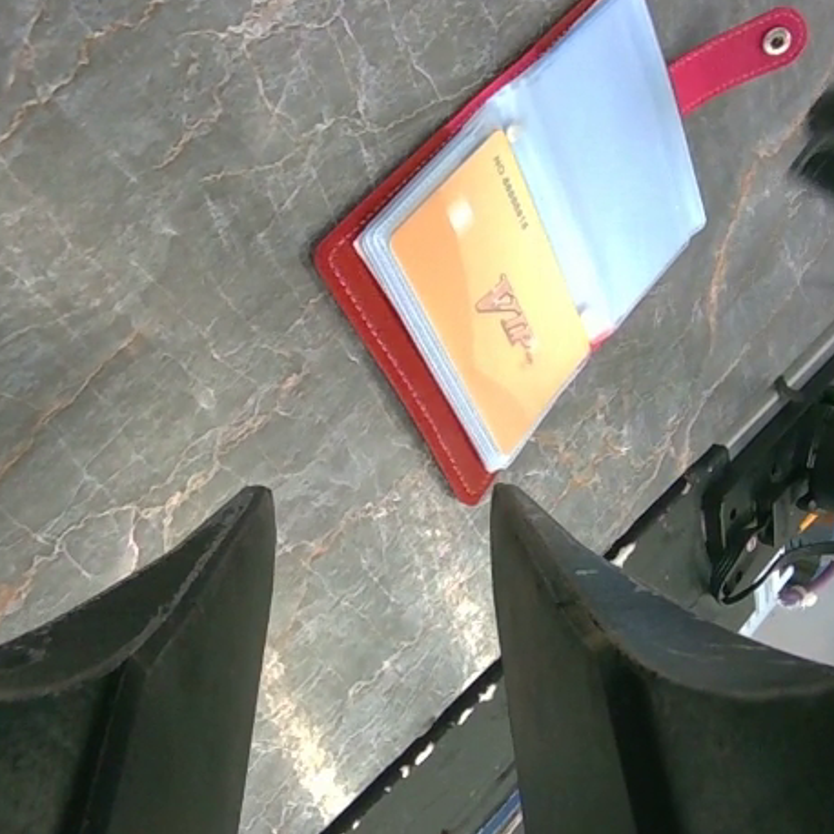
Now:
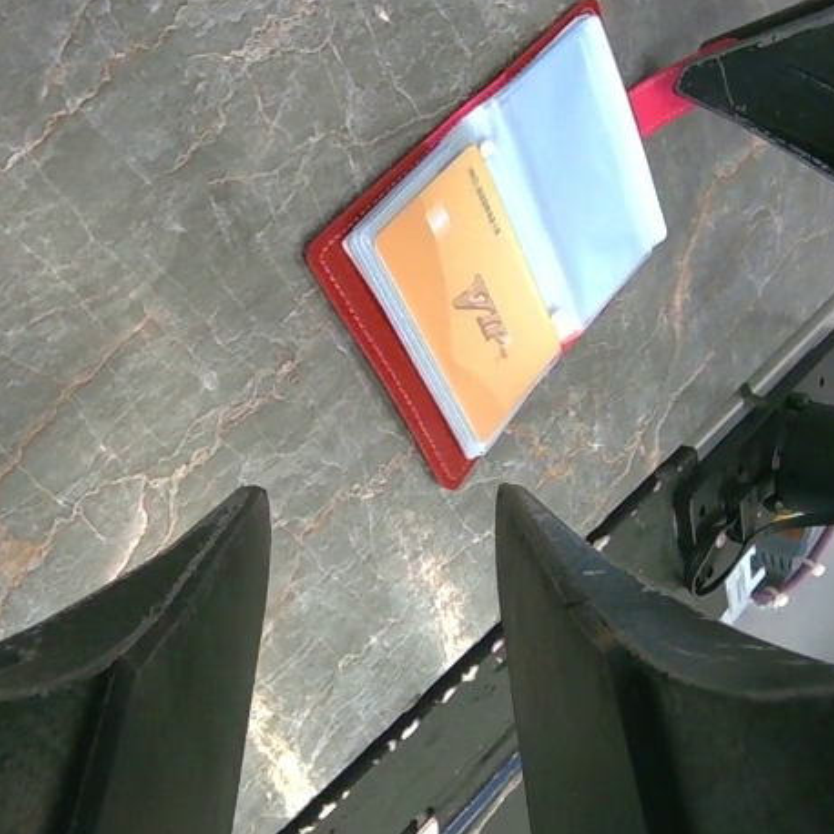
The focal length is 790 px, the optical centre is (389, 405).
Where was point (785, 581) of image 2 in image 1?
[814, 580]
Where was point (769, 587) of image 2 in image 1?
[797, 586]
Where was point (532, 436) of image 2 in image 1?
[557, 443]
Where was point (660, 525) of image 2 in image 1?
[688, 529]
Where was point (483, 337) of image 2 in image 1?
[507, 342]
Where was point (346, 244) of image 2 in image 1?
[358, 244]
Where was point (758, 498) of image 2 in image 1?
[791, 498]
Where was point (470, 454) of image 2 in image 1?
[492, 467]
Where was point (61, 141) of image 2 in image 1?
[31, 134]
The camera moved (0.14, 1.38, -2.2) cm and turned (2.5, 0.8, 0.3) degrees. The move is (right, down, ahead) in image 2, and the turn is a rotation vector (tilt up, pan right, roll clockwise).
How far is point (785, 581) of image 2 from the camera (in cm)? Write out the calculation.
In image 1: (814, 580)
Lens distortion: small
Corrected for the turn = (814, 580) rotated by (-2.5, -0.8, -0.3) degrees = (805, 613)
Shift in y = 613 - 581 = 32 px
Pixels from centre = 613 - 405 = 208 px
Depth = (focal length * move down - pixels from centre * move ahead) / shift = (790 * 1.38 - 208 * (-2.2)) / 32 = (1090.2 - (-457.6)) / 32 = 1547.8 / 32 = 48.4 cm
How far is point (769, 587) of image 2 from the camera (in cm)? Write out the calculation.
In image 1: (797, 586)
Lens distortion: small
Corrected for the turn = (797, 586) rotated by (-2.5, -0.8, -0.3) degrees = (789, 619)
Shift in y = 619 - 587 = 32 px
Pixels from centre = 619 - 405 = 214 px
Depth = (focal length * move down - pixels from centre * move ahead) / shift = (790 * 1.38 - 214 * (-2.2)) / 32 = (1090.2 - (-470.8)) / 32 = 1561 / 32 = 48.8 cm
